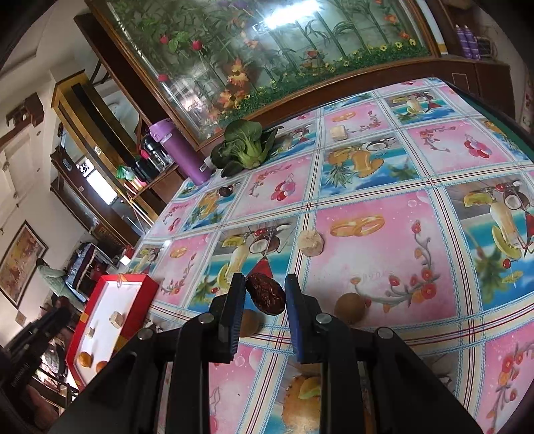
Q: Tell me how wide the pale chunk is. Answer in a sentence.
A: A gripper closing on the pale chunk needs an opening of about 2.5 cm.
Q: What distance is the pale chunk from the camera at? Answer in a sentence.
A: The pale chunk sits 17.9 cm from the camera.
